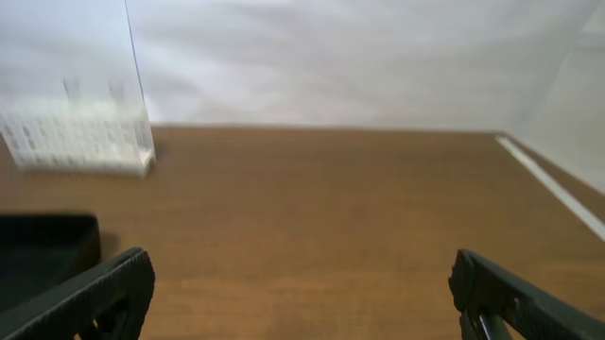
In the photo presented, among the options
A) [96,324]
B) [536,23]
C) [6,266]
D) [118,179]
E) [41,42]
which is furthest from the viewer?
[536,23]

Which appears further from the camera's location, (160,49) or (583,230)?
(160,49)

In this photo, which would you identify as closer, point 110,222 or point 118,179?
point 110,222

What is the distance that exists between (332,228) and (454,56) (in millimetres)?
447

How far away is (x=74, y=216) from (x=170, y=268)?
0.11 m

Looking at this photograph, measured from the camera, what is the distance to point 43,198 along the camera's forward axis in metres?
0.39

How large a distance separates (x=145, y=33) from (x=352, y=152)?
16.04 inches

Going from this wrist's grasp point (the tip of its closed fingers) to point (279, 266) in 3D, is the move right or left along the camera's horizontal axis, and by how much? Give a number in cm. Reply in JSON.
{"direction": "left", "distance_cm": 2.5}

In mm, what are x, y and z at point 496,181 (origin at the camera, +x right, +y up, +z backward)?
(321, -14, -508)

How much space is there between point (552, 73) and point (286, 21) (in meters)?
0.56

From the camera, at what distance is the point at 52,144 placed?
1.372 feet

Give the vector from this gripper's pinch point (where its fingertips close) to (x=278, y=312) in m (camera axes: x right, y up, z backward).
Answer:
(-0.023, -0.096, -0.180)

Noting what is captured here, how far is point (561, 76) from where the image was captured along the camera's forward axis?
636 mm

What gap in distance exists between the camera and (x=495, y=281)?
7.3cm

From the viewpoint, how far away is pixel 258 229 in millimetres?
369

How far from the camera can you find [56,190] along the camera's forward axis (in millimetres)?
404

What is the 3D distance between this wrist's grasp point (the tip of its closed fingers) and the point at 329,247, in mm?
261

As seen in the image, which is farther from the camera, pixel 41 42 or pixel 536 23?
pixel 536 23

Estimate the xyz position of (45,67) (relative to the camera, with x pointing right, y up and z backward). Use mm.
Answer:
(-439, 181, -523)

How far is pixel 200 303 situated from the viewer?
0.28m

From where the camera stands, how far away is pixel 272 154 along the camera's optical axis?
0.53 metres

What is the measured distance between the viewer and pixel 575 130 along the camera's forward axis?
612 millimetres

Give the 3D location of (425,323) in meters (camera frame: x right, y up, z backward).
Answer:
(0.111, -0.136, -0.278)

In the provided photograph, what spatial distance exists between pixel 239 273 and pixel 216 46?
404mm

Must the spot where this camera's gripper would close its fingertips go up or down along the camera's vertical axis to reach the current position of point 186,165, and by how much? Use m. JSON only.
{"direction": "up", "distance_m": 0.041}

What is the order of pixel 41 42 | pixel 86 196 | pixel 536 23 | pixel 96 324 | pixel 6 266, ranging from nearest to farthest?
pixel 96 324, pixel 6 266, pixel 86 196, pixel 41 42, pixel 536 23

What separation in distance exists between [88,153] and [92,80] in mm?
194
